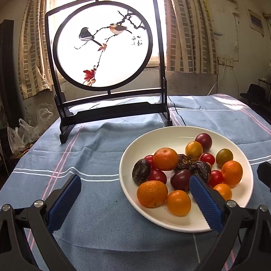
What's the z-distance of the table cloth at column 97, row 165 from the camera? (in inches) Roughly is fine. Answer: 11 inches
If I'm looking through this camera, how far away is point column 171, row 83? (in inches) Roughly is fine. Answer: 41 inches
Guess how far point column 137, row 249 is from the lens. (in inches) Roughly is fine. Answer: 5 inches
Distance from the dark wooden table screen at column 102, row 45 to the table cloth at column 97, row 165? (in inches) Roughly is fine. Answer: 13 inches
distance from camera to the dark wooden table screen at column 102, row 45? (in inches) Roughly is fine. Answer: 12 inches
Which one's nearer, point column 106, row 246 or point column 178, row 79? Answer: point column 106, row 246
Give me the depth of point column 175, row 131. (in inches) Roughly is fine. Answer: 13 inches
